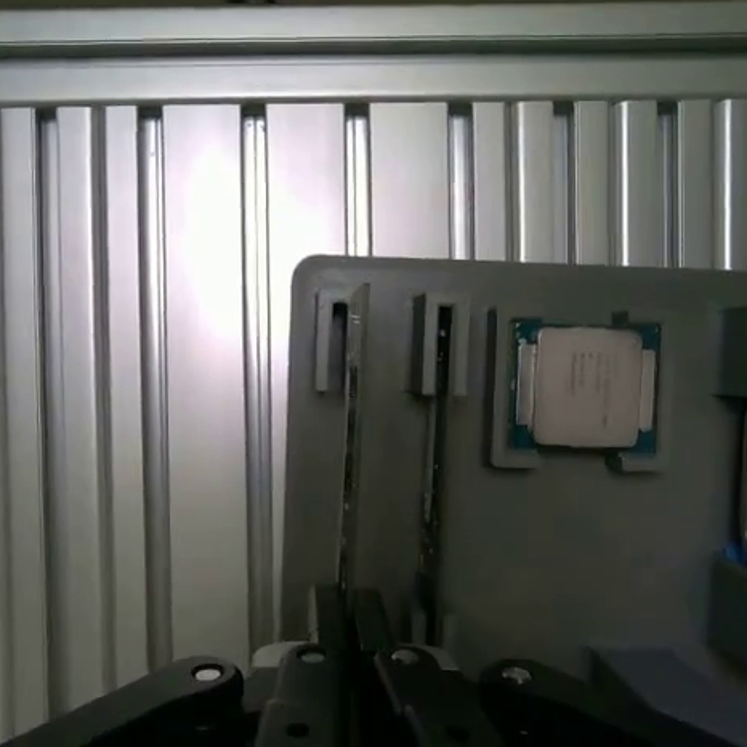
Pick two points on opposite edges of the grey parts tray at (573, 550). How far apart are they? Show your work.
Physical size ≈ 16.9 cm
Edges: (288, 459), (736, 477)
Apparent size = sqrt((736 - 288)^2 + (477 - 459)^2) = 448 px
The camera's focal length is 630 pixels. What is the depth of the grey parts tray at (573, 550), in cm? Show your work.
Distance = focal length * physical size / apparent size = 630 * 16.9 / 448 = 23.8 cm
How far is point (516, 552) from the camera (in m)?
0.235
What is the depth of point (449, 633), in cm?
21.9
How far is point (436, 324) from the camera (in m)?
0.214
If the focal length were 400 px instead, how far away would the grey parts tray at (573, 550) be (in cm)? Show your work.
Distance = focal length * physical size / apparent size = 400 * 16.9 / 448 = 15.1 cm
